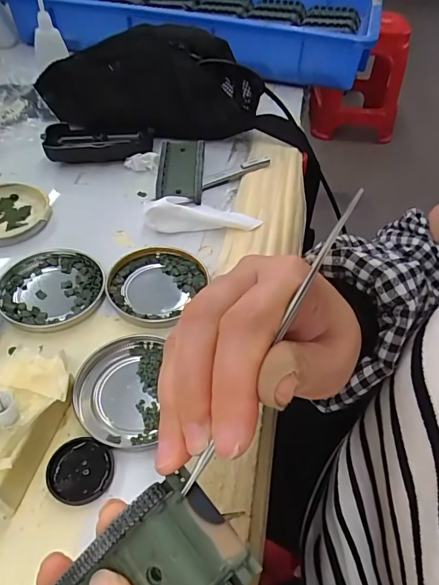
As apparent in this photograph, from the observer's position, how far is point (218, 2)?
32.29 inches

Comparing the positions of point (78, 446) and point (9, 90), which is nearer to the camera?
point (78, 446)

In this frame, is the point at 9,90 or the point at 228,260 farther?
the point at 9,90

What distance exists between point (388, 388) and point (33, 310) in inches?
9.77

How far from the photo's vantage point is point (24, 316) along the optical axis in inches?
12.29

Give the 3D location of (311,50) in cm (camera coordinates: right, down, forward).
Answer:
(11.8, -31.1, 54.8)

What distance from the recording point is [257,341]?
14.4cm

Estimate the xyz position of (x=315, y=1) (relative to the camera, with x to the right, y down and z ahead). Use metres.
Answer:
(0.175, -0.534, 0.783)

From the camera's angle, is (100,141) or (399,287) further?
(100,141)

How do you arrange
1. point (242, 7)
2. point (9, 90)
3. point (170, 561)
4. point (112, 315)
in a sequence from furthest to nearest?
point (242, 7) > point (9, 90) > point (112, 315) > point (170, 561)

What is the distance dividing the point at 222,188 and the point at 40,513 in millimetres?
323

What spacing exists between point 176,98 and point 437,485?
417mm

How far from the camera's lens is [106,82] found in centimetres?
48.8

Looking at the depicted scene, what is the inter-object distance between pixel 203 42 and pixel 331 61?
193mm

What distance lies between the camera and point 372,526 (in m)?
0.254

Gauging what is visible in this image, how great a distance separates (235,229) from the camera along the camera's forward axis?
38.2cm

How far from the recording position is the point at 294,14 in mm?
794

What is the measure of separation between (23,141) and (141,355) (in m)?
0.319

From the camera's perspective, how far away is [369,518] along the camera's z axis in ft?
0.842

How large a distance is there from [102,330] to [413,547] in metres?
0.230

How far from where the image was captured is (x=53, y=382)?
24.3 centimetres

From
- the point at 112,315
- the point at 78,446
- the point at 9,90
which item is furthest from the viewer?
the point at 9,90

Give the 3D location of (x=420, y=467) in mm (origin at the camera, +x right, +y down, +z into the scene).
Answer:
(93, 81, 196)
